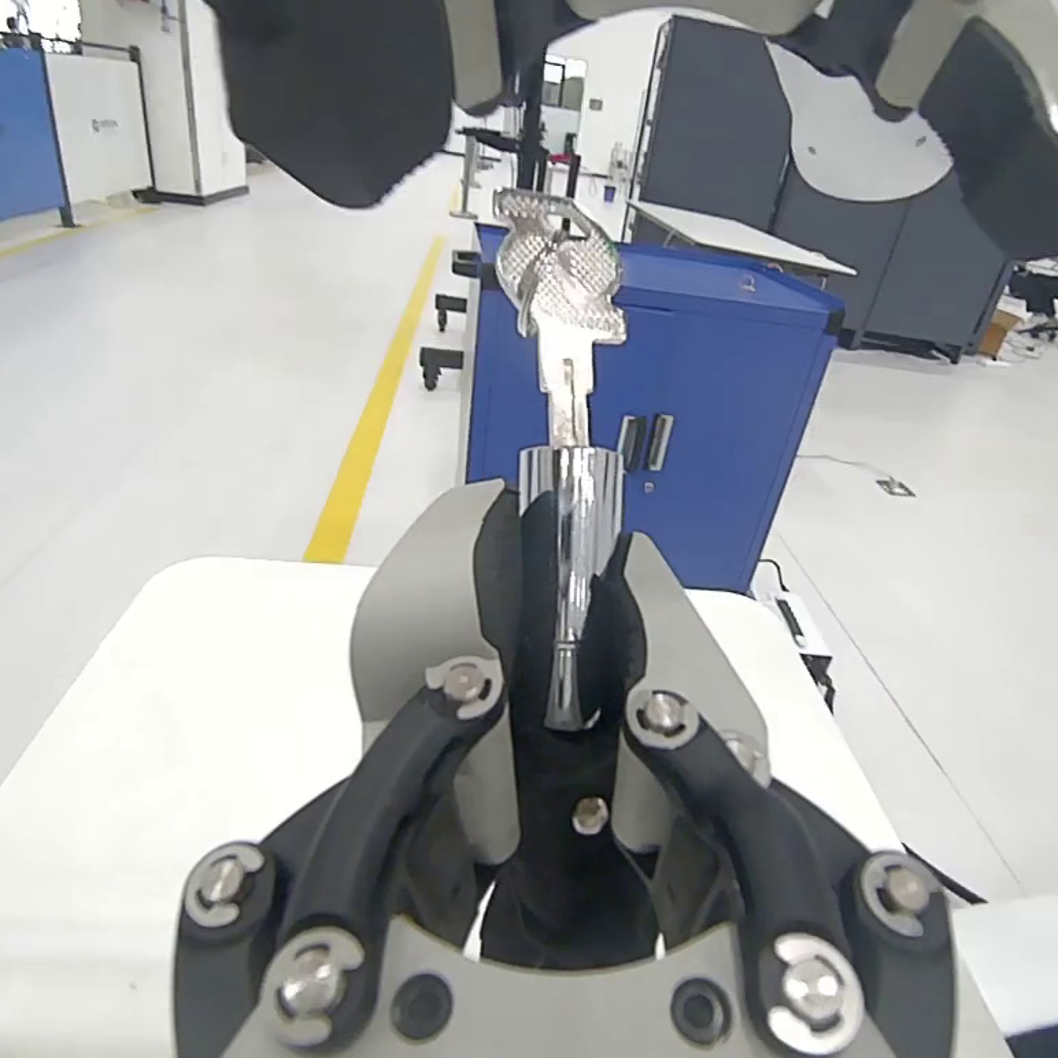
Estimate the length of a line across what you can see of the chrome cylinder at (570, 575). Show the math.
True size: about 5.2 cm
Edges: (570, 447), (570, 729)
Size in the image = 729 - 447 = 282 px
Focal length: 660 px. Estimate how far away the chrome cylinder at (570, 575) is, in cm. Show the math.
Depth = focal length * true size / size in the image = 660 * 5.2 / 282 = 12.2 cm
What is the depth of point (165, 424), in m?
2.138
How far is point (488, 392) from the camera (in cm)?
111.1
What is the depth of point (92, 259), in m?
3.700
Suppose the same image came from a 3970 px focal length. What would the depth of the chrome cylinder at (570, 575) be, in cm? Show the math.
Depth = focal length * true size / size in the image = 3970 * 5.2 / 282 = 73.2 cm
